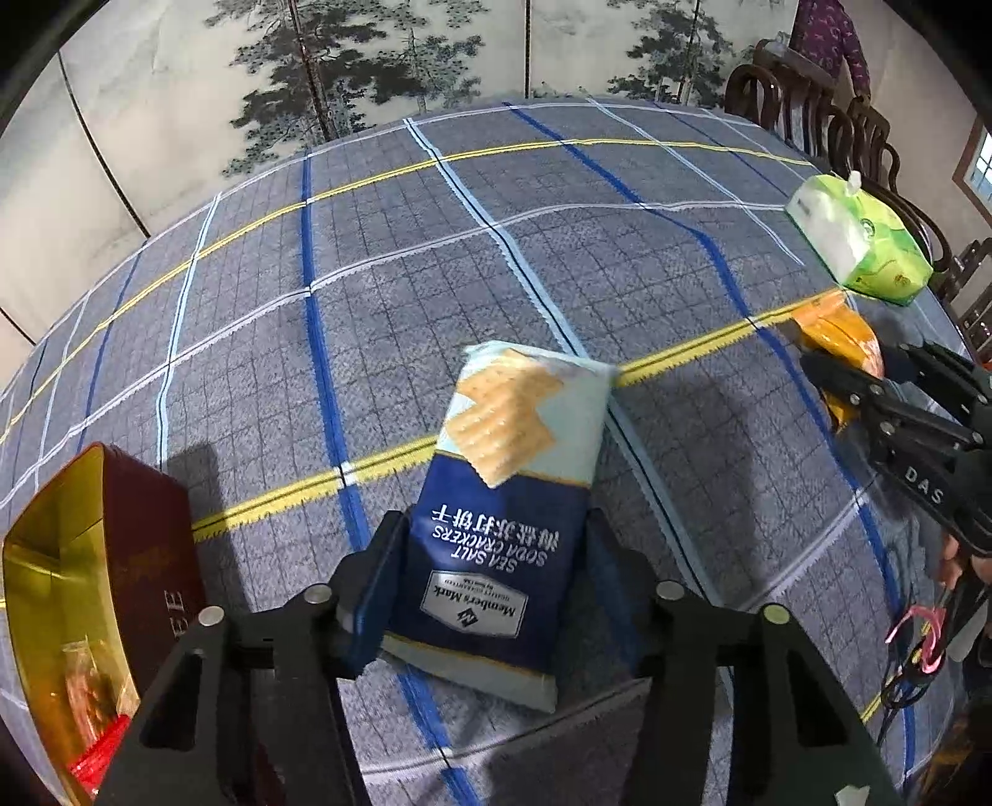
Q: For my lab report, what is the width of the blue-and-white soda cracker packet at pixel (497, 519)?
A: Approximately 0.050m.
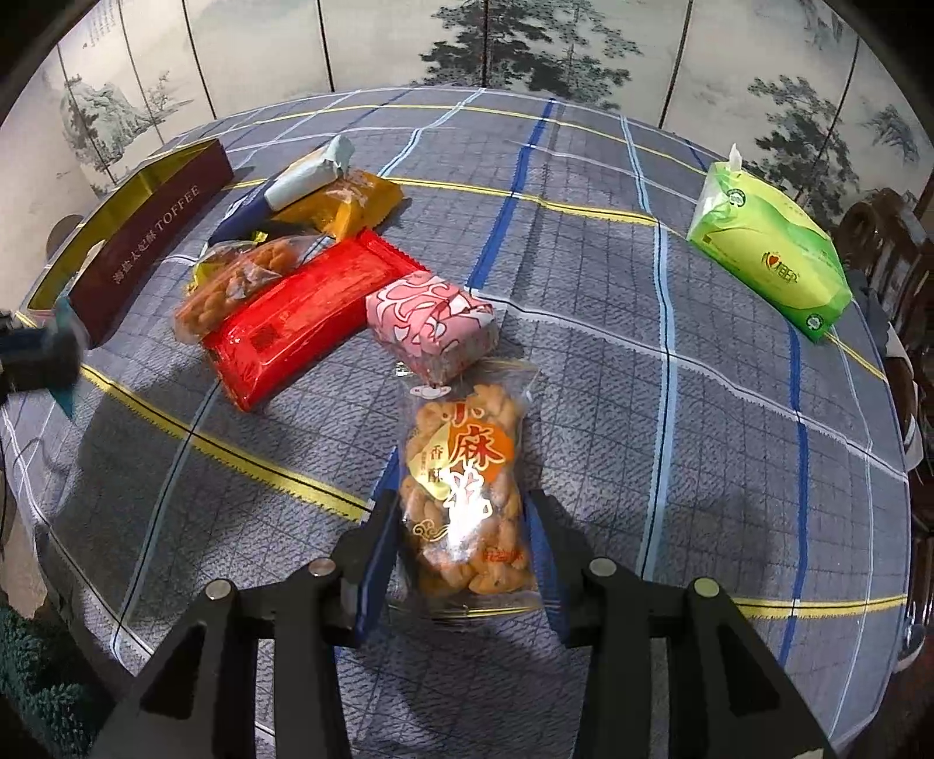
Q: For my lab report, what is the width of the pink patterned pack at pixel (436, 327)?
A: Approximately 0.038m.
